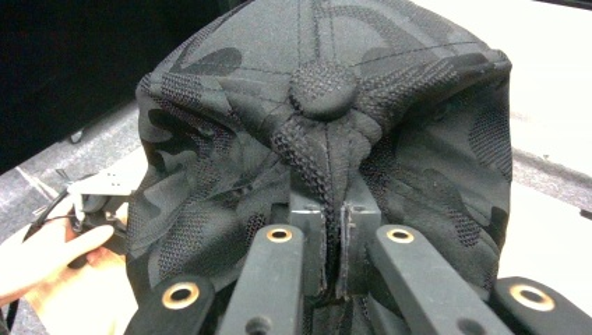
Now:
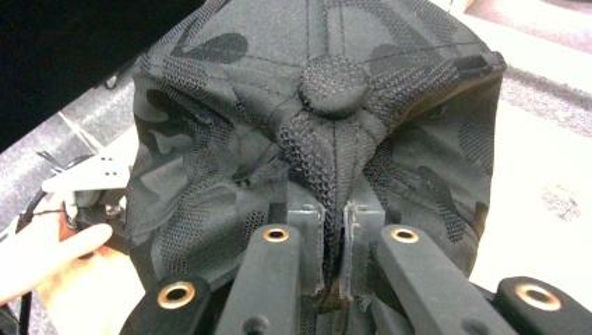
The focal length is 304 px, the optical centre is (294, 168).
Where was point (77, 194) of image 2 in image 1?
[85, 200]
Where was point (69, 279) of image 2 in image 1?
[59, 289]
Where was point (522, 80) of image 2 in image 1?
hidden
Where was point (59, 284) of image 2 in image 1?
[48, 293]
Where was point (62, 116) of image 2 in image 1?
[19, 171]
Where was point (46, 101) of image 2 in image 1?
[7, 155]
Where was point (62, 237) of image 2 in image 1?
[67, 239]
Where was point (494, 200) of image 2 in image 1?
hidden
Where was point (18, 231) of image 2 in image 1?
[27, 237]
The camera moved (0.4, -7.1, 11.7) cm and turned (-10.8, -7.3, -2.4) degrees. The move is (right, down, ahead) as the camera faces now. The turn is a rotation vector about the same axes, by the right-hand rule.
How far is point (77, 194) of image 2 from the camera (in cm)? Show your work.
Same point in image 1: (85, 200)
Lens distortion: small
Corrected for the turn = (85, 200) rotated by (10.8, 7.3, 2.4) degrees = (138, 135)
Shift in x = 138 − 77 = 61 px
Pixels from centre = 138 − 294 = -156 px
Depth = (focal length × move right − pixels from centre × move ahead) ÷ shift = (304 × 0.4 − (-156) × 11.7) ÷ 61 = (121.6 − (-1825.2)) ÷ 61 = 1946.8 ÷ 61 = 31.9 cm
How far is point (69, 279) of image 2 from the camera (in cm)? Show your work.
Same point in image 1: (59, 289)
Lens distortion: small
Corrected for the turn = (59, 289) rotated by (10.8, 7.3, 2.4) degrees = (122, 212)
Shift in y = 212 − 279 = -67 px
Pixels from centre = 212 − 168 = 44 px
Depth = (focal length × move down − pixels from centre × move ahead) ÷ shift = (304 × (-7.1) − 44 × 11.7) ÷ (-67) = (-2158.4 − 514.8) ÷ (-67) = -2673.2 ÷ (-67) = 39.9 cm
